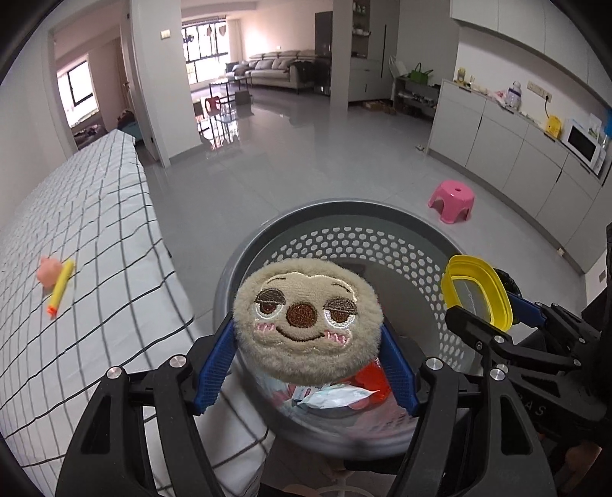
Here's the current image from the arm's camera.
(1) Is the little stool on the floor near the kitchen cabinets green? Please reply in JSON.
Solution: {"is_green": false, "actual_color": "pink"}
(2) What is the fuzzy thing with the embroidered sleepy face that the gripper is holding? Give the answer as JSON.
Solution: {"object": "a plush toy"}
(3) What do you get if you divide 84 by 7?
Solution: Dividing 84 by 7 gives 12.
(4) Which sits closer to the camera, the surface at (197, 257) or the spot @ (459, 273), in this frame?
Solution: The spot @ (459, 273)
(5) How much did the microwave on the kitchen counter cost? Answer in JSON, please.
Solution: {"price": null, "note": "The photo doesn't show what the microwave cost, so I can't tell."}
